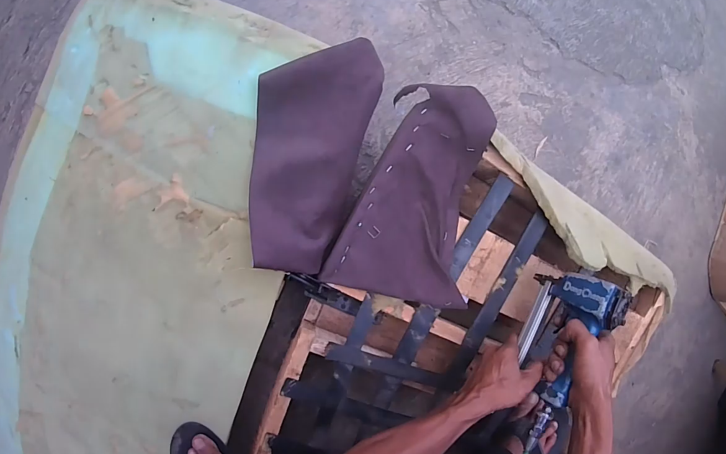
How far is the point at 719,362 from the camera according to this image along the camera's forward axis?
722 mm

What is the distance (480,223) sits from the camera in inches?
19.53

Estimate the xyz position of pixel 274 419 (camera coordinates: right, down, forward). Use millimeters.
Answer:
(-139, 265, 486)

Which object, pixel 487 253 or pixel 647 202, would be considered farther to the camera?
pixel 647 202

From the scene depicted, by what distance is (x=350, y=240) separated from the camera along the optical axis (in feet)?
1.607

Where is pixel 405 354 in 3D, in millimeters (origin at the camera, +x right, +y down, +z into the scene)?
(56, 178, 511)

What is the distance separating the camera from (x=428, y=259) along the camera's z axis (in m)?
0.495

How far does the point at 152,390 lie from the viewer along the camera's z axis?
457mm

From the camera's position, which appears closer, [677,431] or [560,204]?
[560,204]

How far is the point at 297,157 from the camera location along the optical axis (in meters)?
0.452

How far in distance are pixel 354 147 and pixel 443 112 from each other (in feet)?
0.390

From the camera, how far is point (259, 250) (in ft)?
1.447

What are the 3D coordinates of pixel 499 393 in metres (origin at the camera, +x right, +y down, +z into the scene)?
(0.157, 0.200, 0.403)

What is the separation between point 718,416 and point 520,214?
3.548ft

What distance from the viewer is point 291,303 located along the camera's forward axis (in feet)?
2.065

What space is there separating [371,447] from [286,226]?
0.269 meters

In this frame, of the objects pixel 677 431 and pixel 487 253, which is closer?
pixel 487 253

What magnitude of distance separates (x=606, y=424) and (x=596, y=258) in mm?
252

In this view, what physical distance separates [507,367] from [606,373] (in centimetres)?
12.9

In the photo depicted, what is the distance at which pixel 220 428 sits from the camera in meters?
0.471

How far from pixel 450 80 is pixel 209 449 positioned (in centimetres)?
73.7
